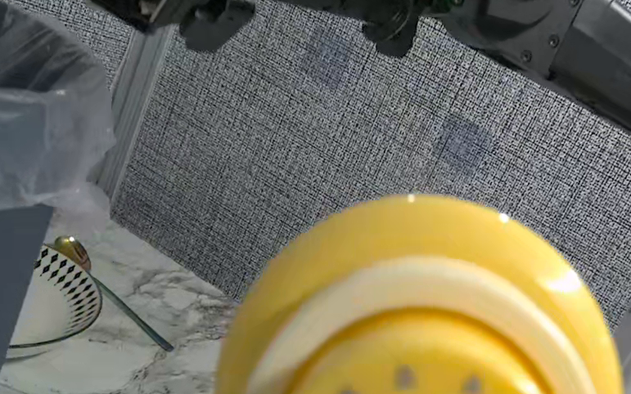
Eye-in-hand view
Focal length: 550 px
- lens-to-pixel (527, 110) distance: 69.0 centimeters
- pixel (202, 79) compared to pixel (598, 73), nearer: Pixel (598, 73)
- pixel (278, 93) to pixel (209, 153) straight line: 14.0 centimeters
